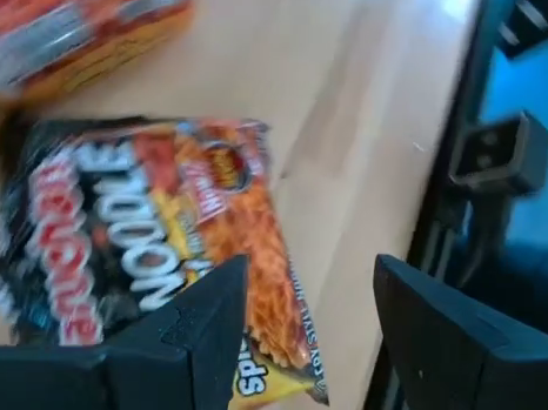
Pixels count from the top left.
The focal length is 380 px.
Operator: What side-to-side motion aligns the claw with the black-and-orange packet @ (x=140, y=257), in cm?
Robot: Left: 6.0 cm
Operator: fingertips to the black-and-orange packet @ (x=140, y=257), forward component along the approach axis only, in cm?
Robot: 2.9 cm
